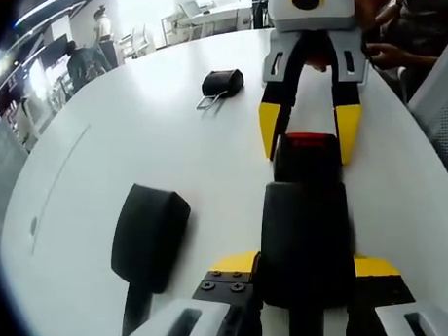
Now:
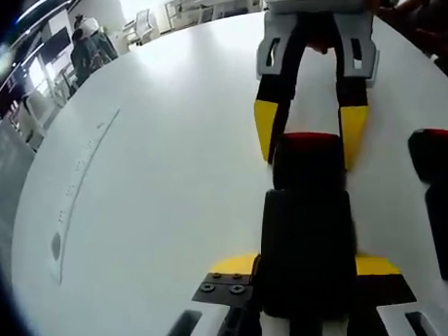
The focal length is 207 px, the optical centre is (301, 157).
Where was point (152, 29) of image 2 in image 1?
[148, 44]
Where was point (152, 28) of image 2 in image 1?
[148, 43]
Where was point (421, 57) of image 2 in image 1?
hidden
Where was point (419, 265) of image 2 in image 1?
hidden
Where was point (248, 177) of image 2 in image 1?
[143, 176]
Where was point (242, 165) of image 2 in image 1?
[143, 167]
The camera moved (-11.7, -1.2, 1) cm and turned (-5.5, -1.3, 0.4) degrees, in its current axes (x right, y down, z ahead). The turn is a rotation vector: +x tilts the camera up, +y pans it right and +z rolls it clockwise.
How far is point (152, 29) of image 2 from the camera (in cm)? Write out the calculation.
In image 1: (148, 44)
Lens distortion: too large to triangulate
Depth: about 274.5 cm
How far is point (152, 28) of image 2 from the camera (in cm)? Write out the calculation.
In image 1: (148, 43)
Lens distortion: too large to triangulate
Depth: about 273.2 cm
